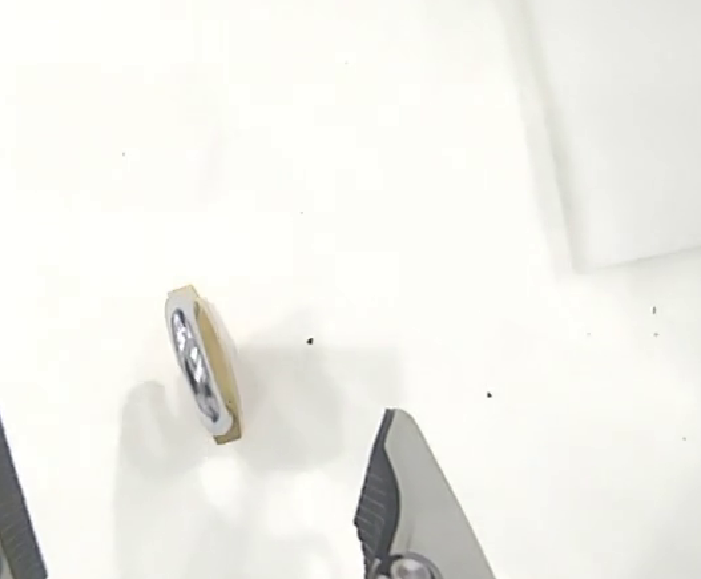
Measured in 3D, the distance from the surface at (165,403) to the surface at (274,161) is 84 mm.
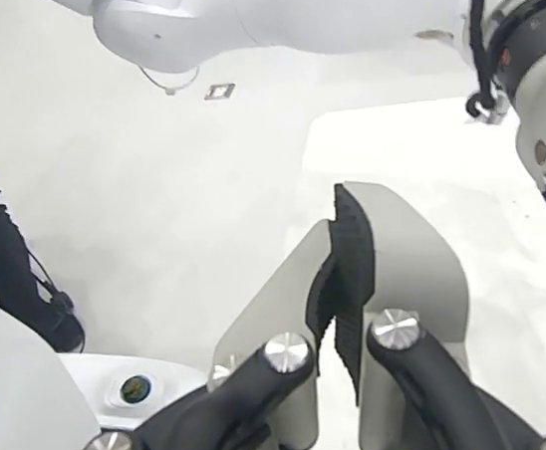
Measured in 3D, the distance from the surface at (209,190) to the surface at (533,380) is 1447 mm.
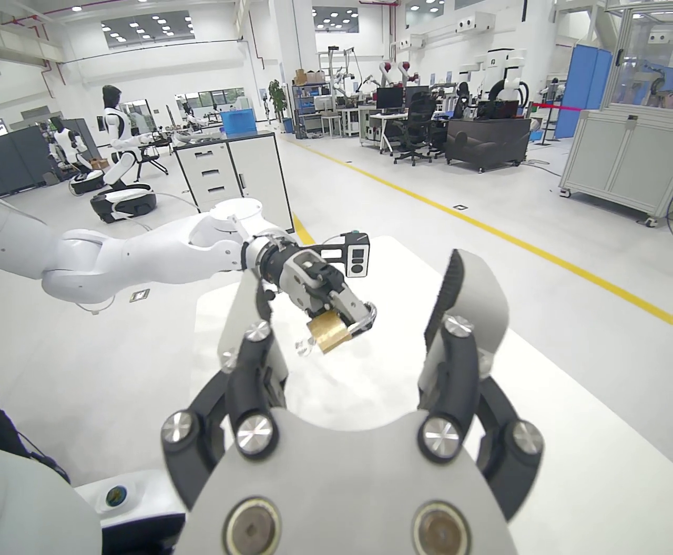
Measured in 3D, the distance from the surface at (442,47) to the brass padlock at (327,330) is 8607 mm.
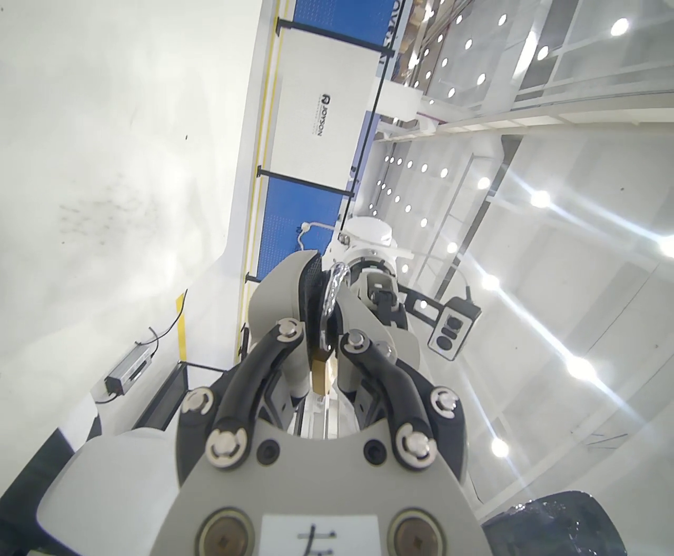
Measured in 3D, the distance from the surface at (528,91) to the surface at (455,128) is 2391 mm.
